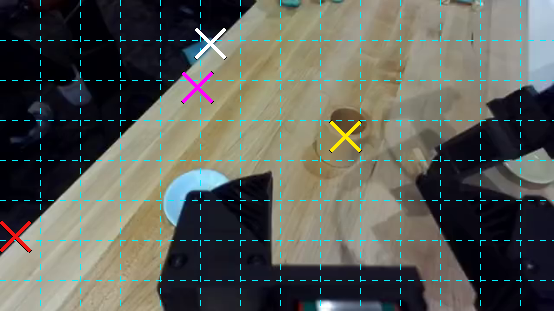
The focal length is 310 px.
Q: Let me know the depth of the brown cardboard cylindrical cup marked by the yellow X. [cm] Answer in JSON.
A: {"value_cm": 36.7}
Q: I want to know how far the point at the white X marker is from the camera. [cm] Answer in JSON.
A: {"value_cm": 183.9}
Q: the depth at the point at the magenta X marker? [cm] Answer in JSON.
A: {"value_cm": 48.3}
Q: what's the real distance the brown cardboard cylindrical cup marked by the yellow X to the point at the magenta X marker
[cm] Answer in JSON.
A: {"value_cm": 24.6}
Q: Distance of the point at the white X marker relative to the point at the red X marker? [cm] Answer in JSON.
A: {"value_cm": 131.1}
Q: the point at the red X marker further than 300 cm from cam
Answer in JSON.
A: {"value": false}
